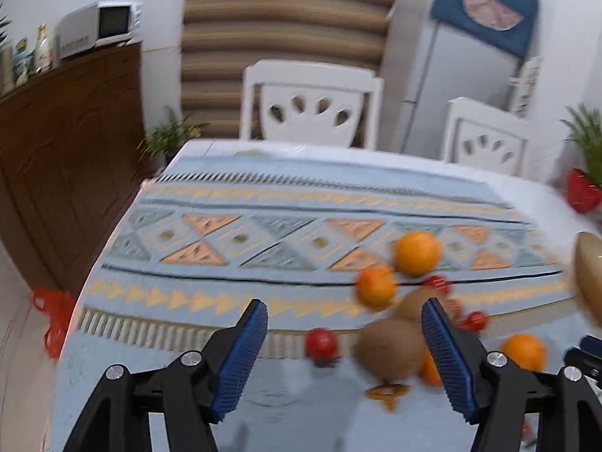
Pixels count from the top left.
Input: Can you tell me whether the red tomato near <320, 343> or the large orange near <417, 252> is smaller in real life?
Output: red tomato
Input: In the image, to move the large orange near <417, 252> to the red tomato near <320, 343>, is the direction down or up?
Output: down
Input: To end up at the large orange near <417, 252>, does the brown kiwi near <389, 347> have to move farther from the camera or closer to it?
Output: farther
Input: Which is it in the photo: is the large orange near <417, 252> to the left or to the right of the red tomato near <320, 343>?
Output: right
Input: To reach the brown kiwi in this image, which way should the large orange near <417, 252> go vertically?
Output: down
